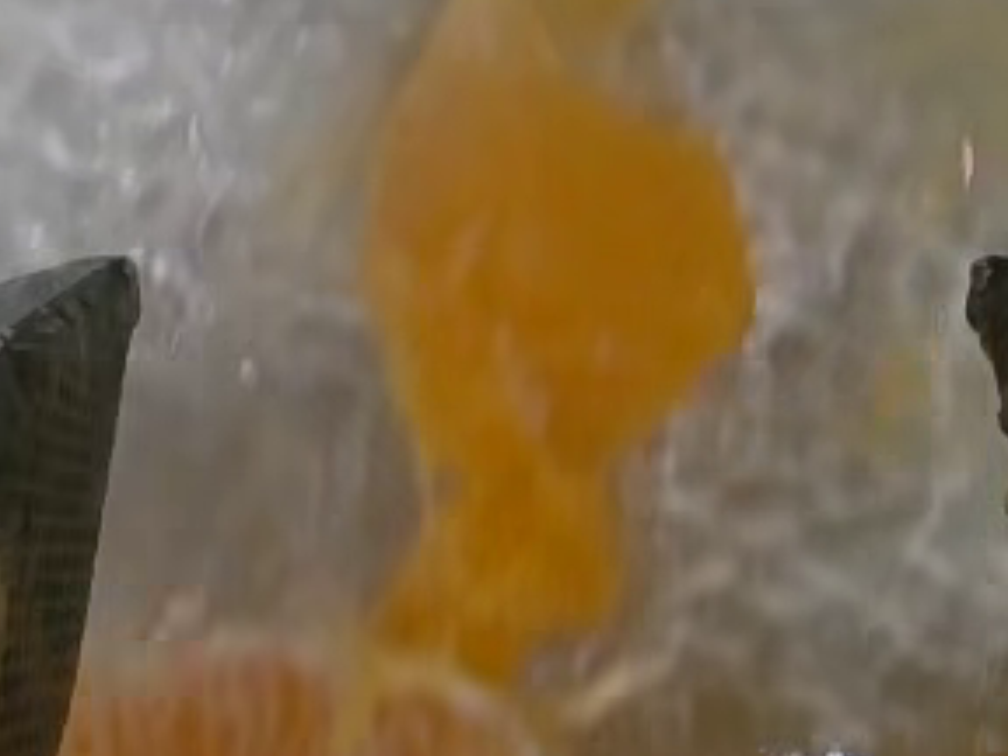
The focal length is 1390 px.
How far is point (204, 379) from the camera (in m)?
0.12
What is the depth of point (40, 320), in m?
0.09
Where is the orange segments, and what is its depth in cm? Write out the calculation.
Position in the image: (551, 229)
Edges: (365, 266), (668, 412)
Size in pixels = sqrt((668 - 365)**2 + (412 - 266)**2) = 336 px
Actual size ~ 2.8 cm
Distance = focal length * actual size / size in pixels = 1390 * 2.8 / 336 = 11.6 cm
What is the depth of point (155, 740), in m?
0.11
